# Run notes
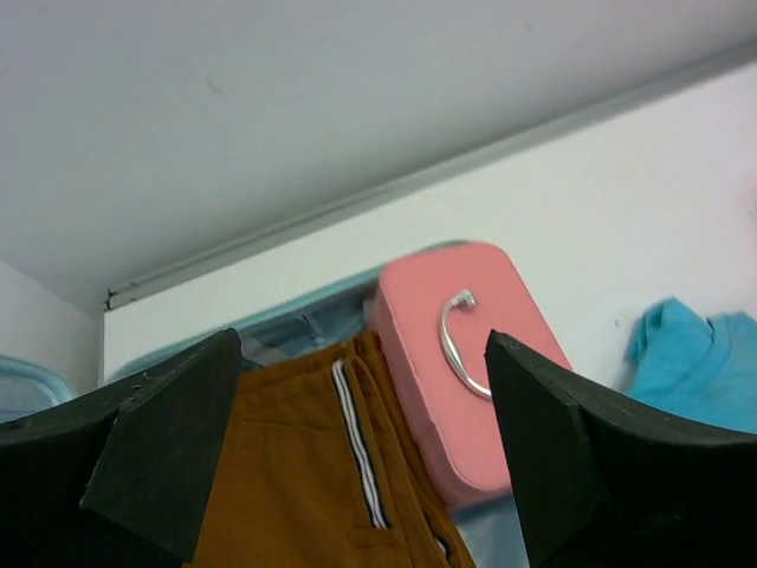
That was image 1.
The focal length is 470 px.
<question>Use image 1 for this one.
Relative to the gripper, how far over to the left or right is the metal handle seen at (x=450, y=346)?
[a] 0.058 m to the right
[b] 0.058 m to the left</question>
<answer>a</answer>
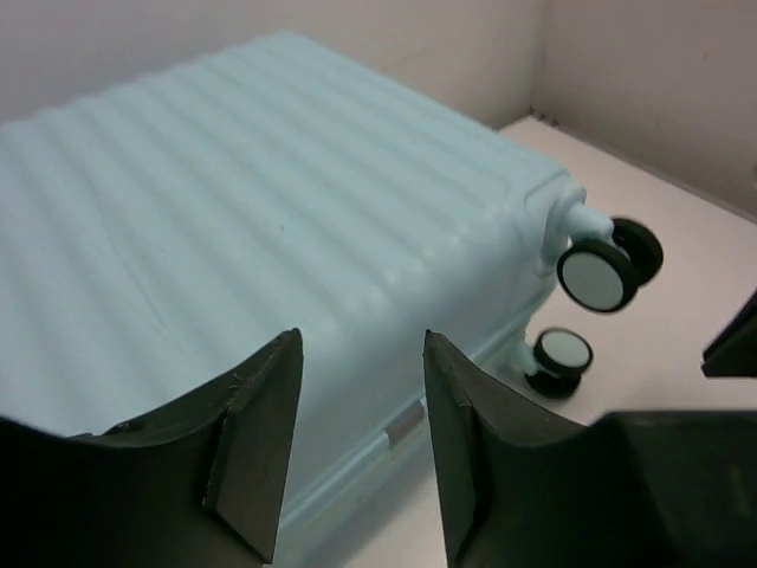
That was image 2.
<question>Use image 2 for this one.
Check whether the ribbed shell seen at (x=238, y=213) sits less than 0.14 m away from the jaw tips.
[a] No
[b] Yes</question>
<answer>a</answer>
